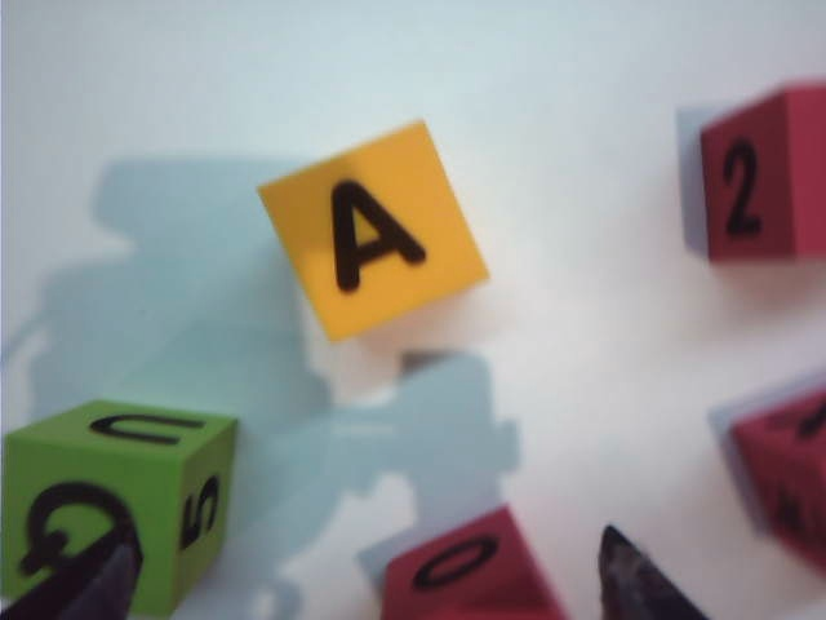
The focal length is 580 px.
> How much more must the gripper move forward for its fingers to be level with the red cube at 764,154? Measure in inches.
4 in
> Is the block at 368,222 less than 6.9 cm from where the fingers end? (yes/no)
no
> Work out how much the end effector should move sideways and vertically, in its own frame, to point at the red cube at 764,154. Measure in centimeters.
right by 11 cm, then up by 4 cm
